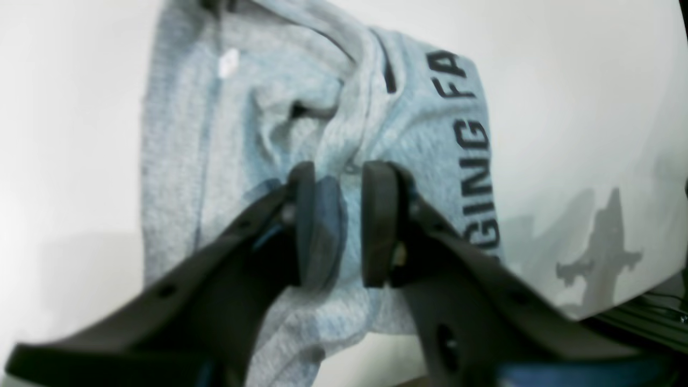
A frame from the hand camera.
Which is the closer of the two, the spot at pixel <180, 288> or the spot at pixel <110, 72>? Reply in plain English.
Closer: the spot at pixel <180, 288>
Please report the distance between the lens and the spot at pixel <58, 364>. Reply in plain English.
Depth: 3.7cm.
The spot at pixel <110, 72> is how far from the spot at pixel <58, 364>? Reply in plain English.
About 16.4cm, straight-line.
